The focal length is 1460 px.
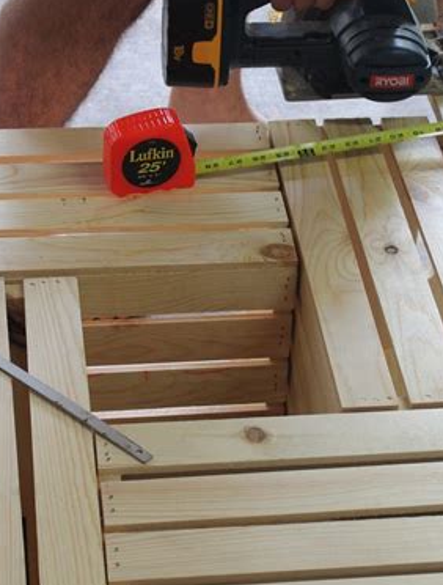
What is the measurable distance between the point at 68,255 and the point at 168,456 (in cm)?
47

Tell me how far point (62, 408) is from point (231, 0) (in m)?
0.88

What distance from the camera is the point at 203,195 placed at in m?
2.40

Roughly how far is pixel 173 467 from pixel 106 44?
127 centimetres

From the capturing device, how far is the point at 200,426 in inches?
76.4

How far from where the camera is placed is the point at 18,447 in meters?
2.09

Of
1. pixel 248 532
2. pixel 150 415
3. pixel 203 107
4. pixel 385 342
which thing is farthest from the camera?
pixel 203 107

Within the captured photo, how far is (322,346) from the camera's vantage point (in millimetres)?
2134

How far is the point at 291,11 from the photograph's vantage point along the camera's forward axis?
260cm

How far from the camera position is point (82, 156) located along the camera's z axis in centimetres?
246

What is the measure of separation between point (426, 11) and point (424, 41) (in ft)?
0.25

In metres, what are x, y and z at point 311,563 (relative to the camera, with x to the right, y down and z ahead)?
(0.11, 0.33, 1.75)

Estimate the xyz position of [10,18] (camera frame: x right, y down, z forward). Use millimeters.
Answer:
(-414, -538, 2879)

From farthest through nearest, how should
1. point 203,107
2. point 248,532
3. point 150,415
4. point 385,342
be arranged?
point 203,107 > point 150,415 > point 385,342 > point 248,532

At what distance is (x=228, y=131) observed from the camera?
8.41 feet

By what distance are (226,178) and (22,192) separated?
34cm

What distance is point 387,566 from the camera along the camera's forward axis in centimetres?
175

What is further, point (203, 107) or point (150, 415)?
point (203, 107)

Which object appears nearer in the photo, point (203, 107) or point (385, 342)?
point (385, 342)

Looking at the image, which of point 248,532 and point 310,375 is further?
point 310,375

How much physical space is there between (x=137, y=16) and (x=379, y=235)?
85 cm

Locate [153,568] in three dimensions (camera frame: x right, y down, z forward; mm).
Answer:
(-82, 331, 1749)

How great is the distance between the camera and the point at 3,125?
290 cm
